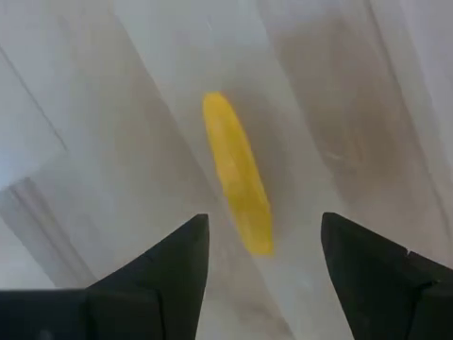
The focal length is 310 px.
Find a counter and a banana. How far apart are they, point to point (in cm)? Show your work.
Counter: at (387, 112), depth ≈ 11.4 cm
Banana: at (236, 172), depth ≈ 11.2 cm
Offset across the image ≈ 6.1 cm
Depth offset = 11.4 - 11.2 = 0.2 cm
Distance = sqrt(offset across the image^2 + depth offset^2) = sqrt(6.1^2 + 0.2^2) = 6.1 cm
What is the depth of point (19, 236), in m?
0.133
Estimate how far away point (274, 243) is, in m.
0.130
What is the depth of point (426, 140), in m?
0.117
